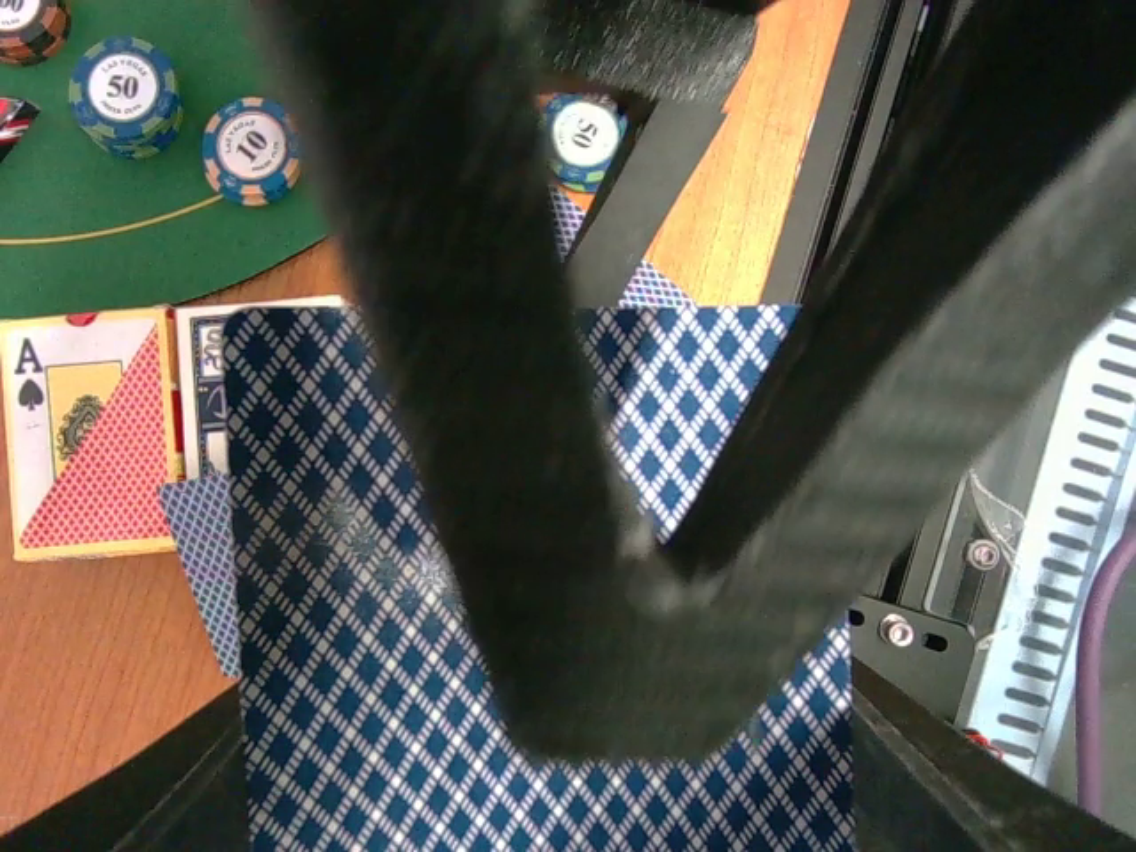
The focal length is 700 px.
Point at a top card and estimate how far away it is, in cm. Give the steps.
Pixel: (89, 389)
Edge pixels: (83, 315), (99, 554)
Span in pixels = √((99 - 83)² + (554 - 315)²) = 240 px
Physical span ≈ 9.1 cm
Depth = focal length × physical span / span in pixels = 700 × 9.1 / 240 = 26.5 cm
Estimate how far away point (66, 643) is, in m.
0.276
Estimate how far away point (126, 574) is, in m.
0.278
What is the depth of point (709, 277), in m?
0.286
